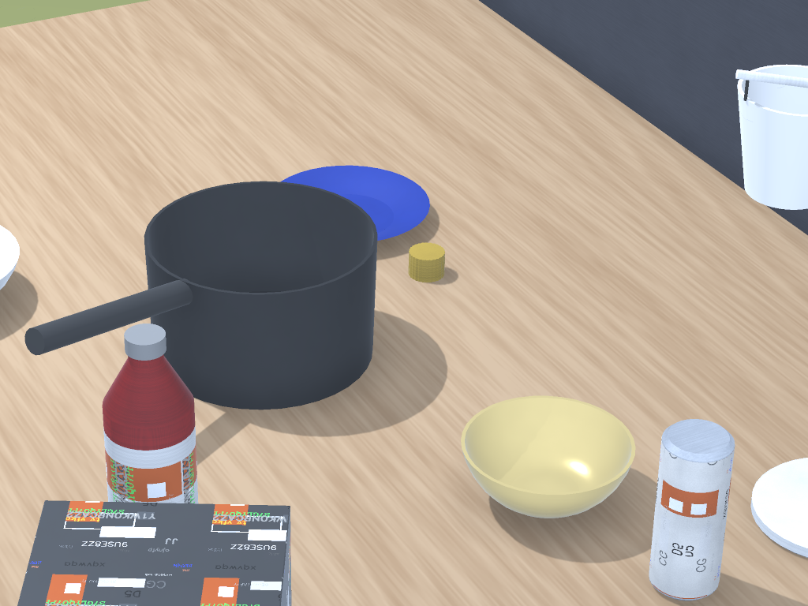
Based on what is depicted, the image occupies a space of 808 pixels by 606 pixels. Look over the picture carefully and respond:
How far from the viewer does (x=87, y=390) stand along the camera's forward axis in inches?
73.70

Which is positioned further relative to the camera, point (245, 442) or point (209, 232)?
point (209, 232)

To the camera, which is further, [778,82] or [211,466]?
[211,466]

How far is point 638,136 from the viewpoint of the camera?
231.0 cm

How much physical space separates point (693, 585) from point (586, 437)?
194 millimetres

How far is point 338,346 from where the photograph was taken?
1.850 m

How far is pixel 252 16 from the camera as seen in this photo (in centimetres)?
256.3

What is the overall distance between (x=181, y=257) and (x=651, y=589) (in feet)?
1.817

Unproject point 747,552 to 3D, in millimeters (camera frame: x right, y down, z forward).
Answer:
(266, 193, 1692)

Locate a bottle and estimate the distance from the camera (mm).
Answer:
(149, 426), 1583 mm

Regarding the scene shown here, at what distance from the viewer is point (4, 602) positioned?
5.327 feet

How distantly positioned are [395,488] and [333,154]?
593 mm

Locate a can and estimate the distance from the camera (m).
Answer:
(691,509), 1.591 m

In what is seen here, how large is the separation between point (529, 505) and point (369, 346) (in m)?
0.280

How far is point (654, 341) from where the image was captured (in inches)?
77.03

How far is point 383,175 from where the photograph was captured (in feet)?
7.177

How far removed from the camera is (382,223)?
6.978 feet

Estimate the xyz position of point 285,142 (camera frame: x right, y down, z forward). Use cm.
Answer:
(-12.4, -16.8, 228.3)
